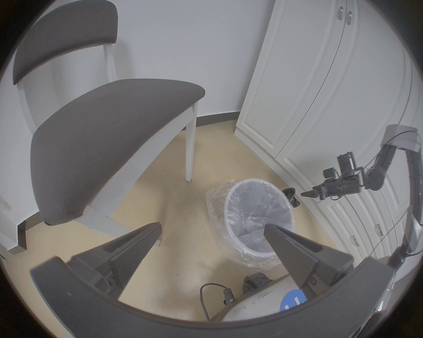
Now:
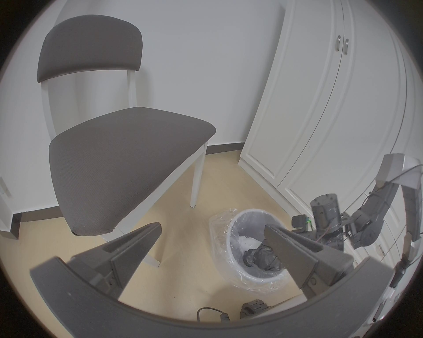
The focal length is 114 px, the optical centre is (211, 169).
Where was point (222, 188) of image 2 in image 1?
[218, 159]
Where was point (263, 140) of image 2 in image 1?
[260, 108]
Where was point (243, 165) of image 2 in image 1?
[240, 135]
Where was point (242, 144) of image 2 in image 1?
[237, 113]
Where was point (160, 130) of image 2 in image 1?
[139, 95]
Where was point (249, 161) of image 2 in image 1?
[246, 131]
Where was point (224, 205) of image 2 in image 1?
[221, 177]
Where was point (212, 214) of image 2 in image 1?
[209, 187]
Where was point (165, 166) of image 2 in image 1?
[139, 130]
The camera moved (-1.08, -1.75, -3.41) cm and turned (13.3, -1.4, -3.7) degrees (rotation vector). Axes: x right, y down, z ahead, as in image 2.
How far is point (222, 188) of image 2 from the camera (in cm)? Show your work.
Same point in image 1: (218, 159)
Lens distortion: small
Corrected for the turn = (218, 159) rotated by (-13.3, 1.4, 3.7) degrees = (221, 186)
Shift in y = 186 - 188 = -2 px, too small to triangulate
Depth by eye: about 75.2 cm
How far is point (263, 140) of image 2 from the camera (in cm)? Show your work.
Same point in image 1: (260, 108)
Lens distortion: too large to triangulate
Depth by eye: about 73.4 cm
